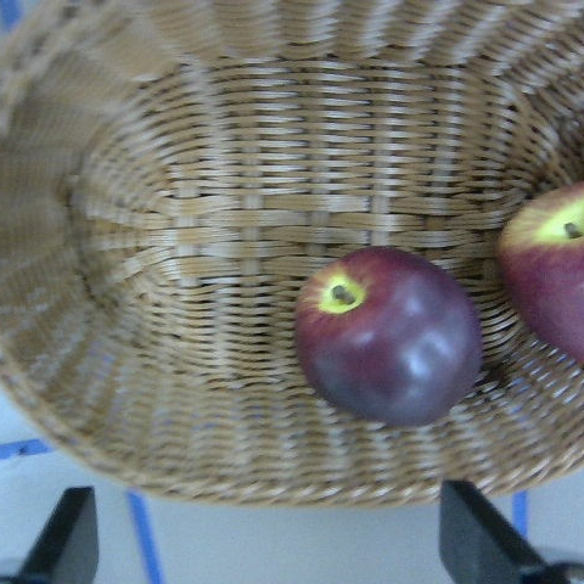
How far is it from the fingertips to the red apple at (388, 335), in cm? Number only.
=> 10.6
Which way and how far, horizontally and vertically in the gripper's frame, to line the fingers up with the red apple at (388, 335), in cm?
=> right 5.7, then up 3.2
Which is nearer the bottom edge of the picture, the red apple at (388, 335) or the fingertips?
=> the fingertips
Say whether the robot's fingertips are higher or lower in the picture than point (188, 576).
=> higher
